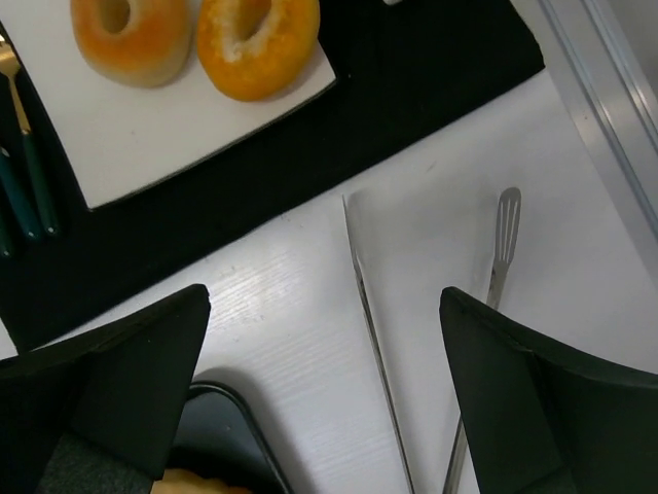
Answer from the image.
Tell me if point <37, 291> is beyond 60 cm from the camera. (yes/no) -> no
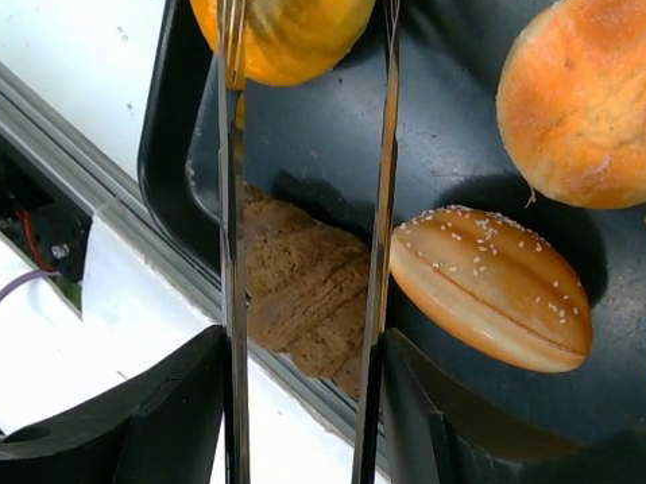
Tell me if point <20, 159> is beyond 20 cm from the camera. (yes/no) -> yes
